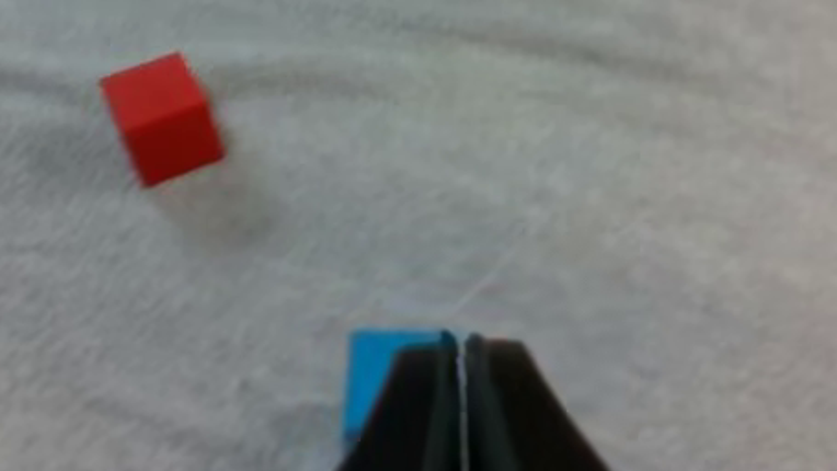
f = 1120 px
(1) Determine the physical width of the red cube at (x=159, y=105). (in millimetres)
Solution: 40
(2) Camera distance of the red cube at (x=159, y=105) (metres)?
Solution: 0.490
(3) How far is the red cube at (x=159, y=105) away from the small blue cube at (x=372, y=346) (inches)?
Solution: 6.2
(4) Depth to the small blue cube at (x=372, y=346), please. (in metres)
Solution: 0.402
